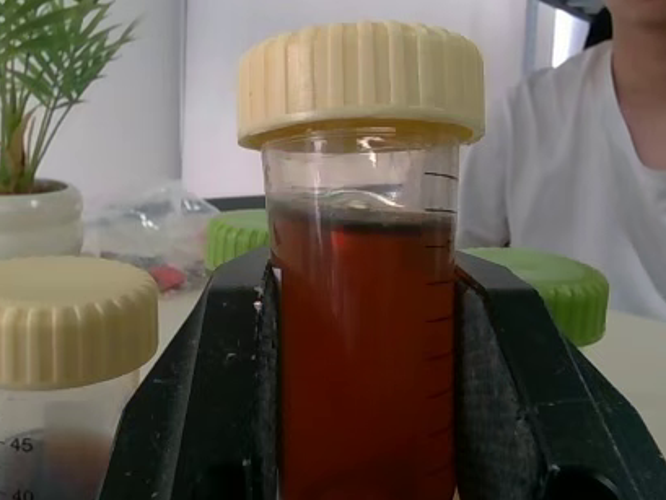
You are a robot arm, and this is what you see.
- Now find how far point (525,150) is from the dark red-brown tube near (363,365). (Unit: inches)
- My estimate is 31.0 in.
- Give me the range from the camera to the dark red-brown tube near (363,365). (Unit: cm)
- It's roughly 7.4 cm from the lens.
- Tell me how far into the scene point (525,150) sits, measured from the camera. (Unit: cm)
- Approximately 81.2 cm.
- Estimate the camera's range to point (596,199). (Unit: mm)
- The camera is 754 mm from point (596,199).
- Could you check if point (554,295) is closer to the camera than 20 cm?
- yes
